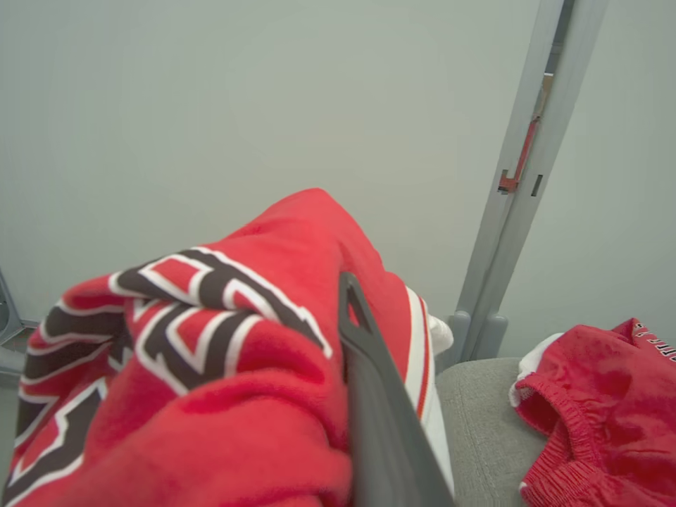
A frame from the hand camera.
distance from camera to the grey cushion seen at column 481, row 422?
A) 59 centimeters B) 32 centimeters
Answer: B
What's the depth to the shorts seen at column 629, row 422?
A) 11 centimeters B) 24 centimeters
Answer: B
More than 90 centimeters between the camera and the point at column 504, row 228?
A) Yes B) No
Answer: B
How far from the shorts seen at column 629, row 422 is the grey cushion seen at column 481, row 422?
A) 12 centimeters B) 17 centimeters
Answer: A
What is the distance between the camera and the point at column 190, row 68?
A) 26 centimeters B) 54 centimeters
Answer: B
Which sits further from the lens, the point at column 462, row 329 or the point at column 489, row 410?
A) the point at column 462, row 329 B) the point at column 489, row 410
Answer: A
Which of the point at column 448, row 271 and the point at column 191, row 93 is at the greater distance from the camera?
A) the point at column 191, row 93 B) the point at column 448, row 271
Answer: B
Estimate the distance from the camera to the point at column 448, row 167.
A) 58 centimeters B) 34 centimeters
Answer: A
